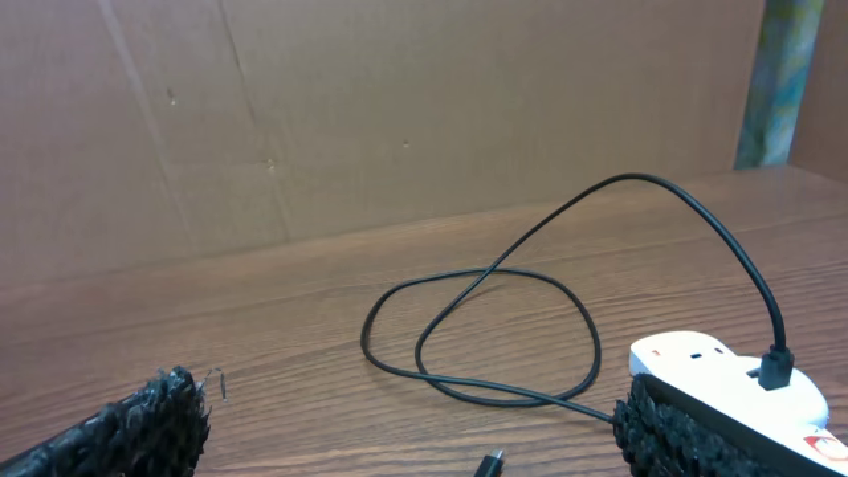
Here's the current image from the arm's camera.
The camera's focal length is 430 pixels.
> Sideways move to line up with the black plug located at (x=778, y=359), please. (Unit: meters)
0.124 m to the right.
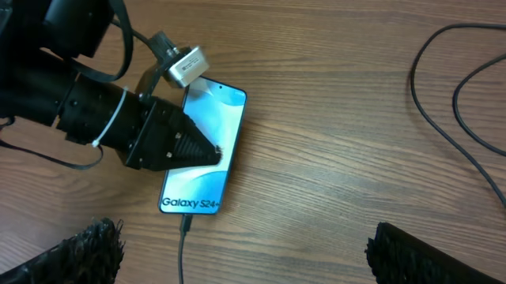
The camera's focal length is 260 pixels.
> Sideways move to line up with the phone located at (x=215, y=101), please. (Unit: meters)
0.043 m to the left.
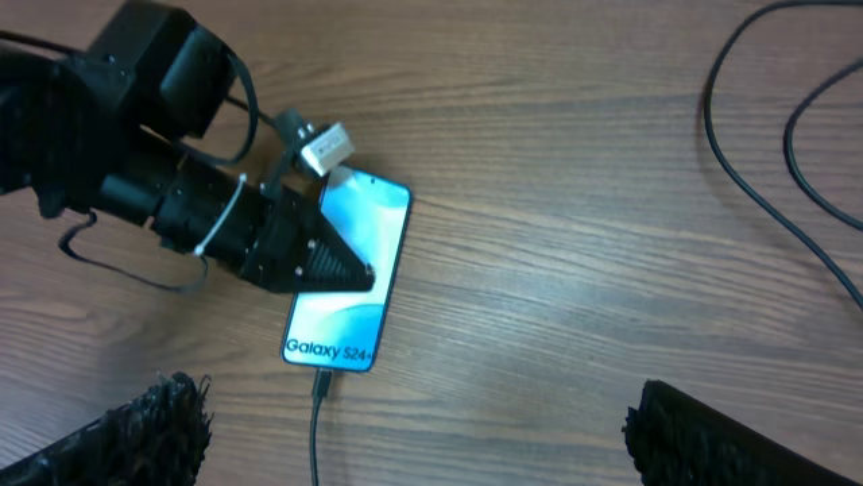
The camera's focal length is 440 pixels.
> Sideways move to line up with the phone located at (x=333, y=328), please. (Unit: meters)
0.076 m to the left.
